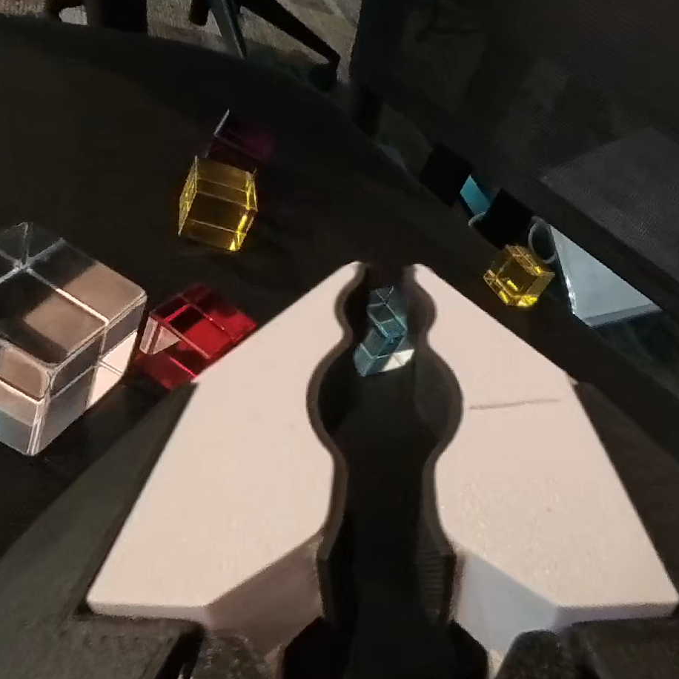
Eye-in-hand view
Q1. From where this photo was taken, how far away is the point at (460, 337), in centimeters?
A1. 10.5 centimeters.

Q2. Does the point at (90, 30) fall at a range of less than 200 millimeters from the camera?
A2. No.

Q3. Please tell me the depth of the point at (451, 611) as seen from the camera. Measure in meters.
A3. 0.075 meters.

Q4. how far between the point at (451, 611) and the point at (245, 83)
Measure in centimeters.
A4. 35.0 centimeters.

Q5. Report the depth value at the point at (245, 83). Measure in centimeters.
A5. 36.1 centimeters.

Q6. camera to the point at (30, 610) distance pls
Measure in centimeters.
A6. 6.8 centimeters.

